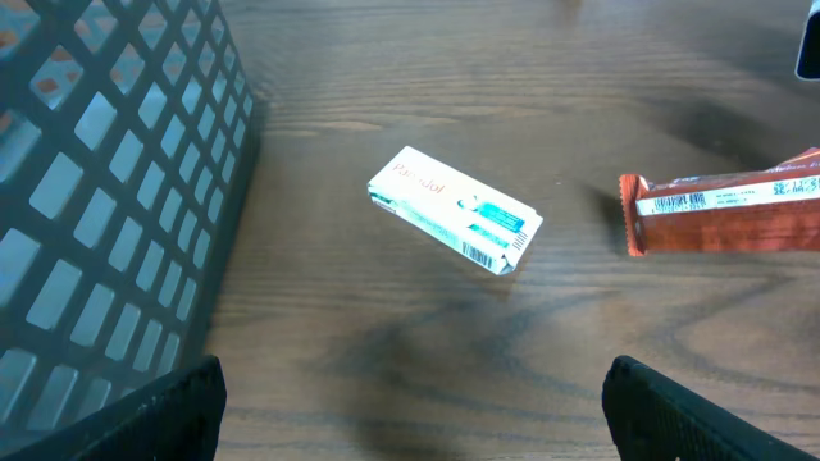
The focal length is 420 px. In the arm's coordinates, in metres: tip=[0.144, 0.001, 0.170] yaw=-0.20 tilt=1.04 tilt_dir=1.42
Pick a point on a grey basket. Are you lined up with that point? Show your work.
Grey basket: at (126, 101)
Where the gripper would land if it went straight down: (437, 455)
Gap right in the image ≈ -0.142 m
Gap up in the image ≈ 0.138 m
Image right, in the arm's axes = (cos(yaw), sin(yaw)) = (cos(-0.20), sin(-0.20)) = (0.980, -0.199)
Image up, in the arm's axes = (-sin(yaw), cos(yaw)) = (0.199, 0.980)
Move = gap right × image right + gap up × image up = -0.142 × (0.980, -0.199) + 0.138 × (0.199, 0.980) = (-0.112, 0.163) m
Goal = tip + move = (0.144, 0.001) + (-0.112, 0.163) = (0.032, 0.164) m
Length of the move = √((-0.112)² + 0.163²) = 0.198 m
Lined up (within 0.02 m)? 0.198 ≥ 0.02, so no
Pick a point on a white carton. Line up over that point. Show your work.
White carton: at (479, 222)
Where the gripper would land if it went straight down: (437, 455)
Gap right in the image ≈ 0.034 m
Gap up in the image ≈ 0.148 m
Image right, in the arm's axes = (cos(yaw), sin(yaw)) = (cos(-0.20), sin(-0.20)) = (0.980, -0.199)
Image up, in the arm's axes = (-sin(yaw), cos(yaw)) = (0.199, 0.980)
Move = gap right × image right + gap up × image up = 0.034 × (0.980, -0.199) + 0.148 × (0.199, 0.980) = (0.063, 0.138) m
Goal = tip + move = (0.144, 0.001) + (0.063, 0.138) = (0.207, 0.139) m
Length of the move = √(0.063² + 0.138²) = 0.152 m
Lined up already (within 0.02 m)? 0.152 ≥ 0.02, so no
